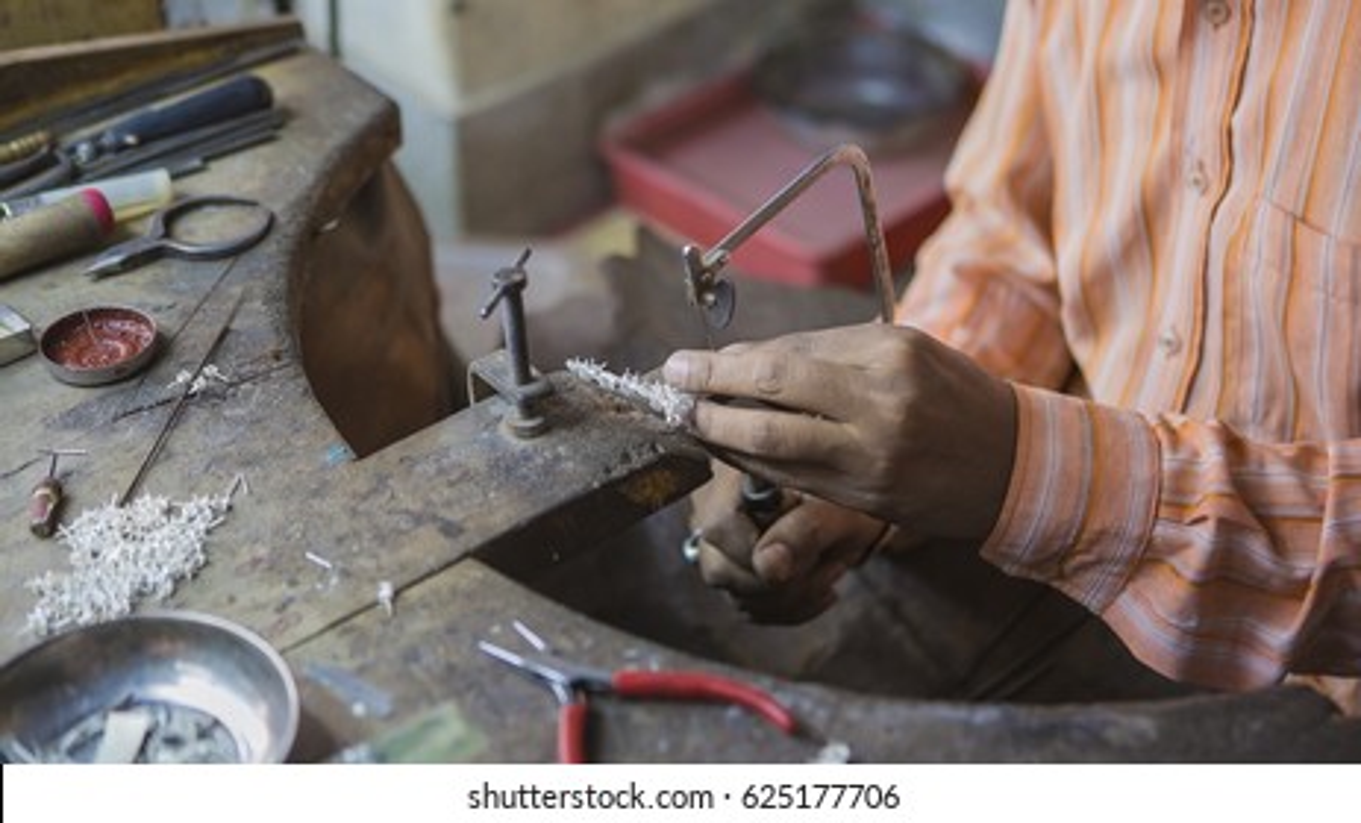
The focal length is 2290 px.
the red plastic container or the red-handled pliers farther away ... red plastic container
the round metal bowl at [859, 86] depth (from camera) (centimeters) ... 222
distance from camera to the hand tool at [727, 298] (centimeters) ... 104
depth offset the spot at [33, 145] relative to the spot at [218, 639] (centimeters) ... 29
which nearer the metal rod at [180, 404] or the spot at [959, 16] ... metal rod at [180, 404]
